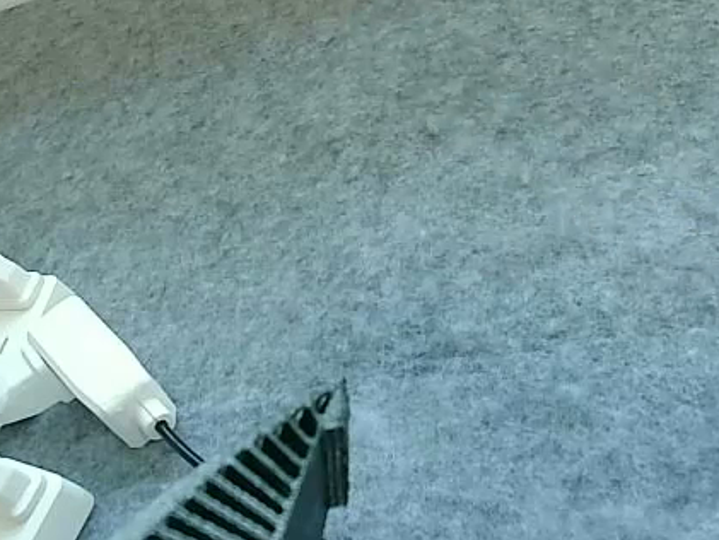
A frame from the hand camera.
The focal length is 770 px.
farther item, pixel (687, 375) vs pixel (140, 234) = pixel (140, 234)
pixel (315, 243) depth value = 274 mm
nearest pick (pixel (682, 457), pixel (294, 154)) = pixel (682, 457)
